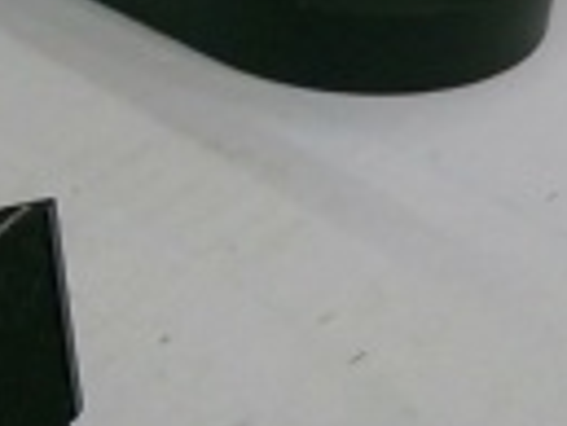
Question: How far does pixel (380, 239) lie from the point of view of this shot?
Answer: 256 millimeters

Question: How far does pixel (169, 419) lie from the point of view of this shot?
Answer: 207 millimeters

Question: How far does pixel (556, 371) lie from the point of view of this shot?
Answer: 218 millimeters

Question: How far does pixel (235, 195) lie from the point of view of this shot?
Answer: 271 millimeters

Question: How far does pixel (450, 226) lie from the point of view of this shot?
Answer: 261 millimeters

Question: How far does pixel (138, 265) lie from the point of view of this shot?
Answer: 247 millimeters

